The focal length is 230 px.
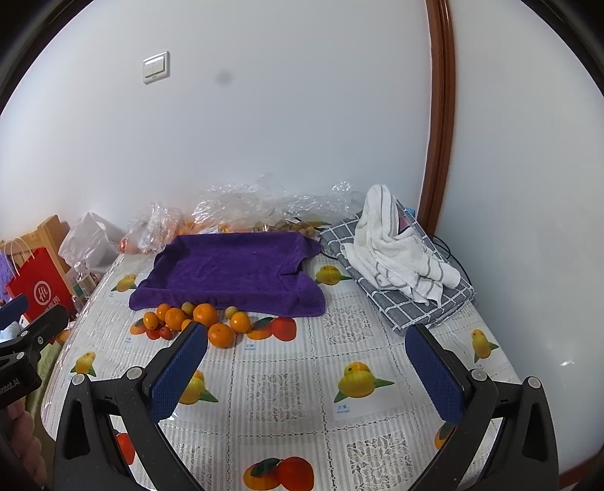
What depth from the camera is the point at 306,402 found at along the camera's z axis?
10.43 inches

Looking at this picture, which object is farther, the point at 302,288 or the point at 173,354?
the point at 302,288

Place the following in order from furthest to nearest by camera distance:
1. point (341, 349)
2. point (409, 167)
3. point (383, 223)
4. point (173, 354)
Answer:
point (409, 167)
point (383, 223)
point (341, 349)
point (173, 354)

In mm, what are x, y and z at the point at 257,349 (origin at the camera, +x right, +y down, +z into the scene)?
(-76, 144, 337)

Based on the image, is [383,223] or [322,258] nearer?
[383,223]

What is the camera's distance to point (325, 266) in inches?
20.00

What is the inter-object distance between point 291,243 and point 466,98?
61.6cm

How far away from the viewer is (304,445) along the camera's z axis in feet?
0.703

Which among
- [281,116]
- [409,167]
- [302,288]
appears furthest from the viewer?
[409,167]

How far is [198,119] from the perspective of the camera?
0.496m

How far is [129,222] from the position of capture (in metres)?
0.529

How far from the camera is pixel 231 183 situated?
22.75 inches

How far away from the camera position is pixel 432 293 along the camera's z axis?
1.235 ft

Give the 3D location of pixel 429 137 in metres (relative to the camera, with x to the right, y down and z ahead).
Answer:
(0.366, -0.356, 0.557)

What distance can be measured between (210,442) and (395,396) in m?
0.255

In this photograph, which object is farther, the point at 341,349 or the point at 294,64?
the point at 294,64

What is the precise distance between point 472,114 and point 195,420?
0.834 metres

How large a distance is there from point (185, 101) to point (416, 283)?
0.703m

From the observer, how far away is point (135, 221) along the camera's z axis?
523 mm

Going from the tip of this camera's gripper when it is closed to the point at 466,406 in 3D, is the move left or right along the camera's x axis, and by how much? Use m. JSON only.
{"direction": "right", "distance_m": 0.052}

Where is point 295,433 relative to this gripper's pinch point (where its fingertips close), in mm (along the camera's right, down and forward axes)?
(-15, 181, 98)

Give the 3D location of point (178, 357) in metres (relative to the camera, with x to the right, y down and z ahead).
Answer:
(-0.052, 0.041, 0.078)

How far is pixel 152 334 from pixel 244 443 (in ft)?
0.841

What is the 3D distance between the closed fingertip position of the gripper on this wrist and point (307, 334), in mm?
250

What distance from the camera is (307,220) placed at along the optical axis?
2.029 ft

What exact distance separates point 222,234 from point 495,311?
0.691m

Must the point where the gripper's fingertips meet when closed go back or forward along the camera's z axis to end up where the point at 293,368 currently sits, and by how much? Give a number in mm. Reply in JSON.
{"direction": "forward", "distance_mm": 182}
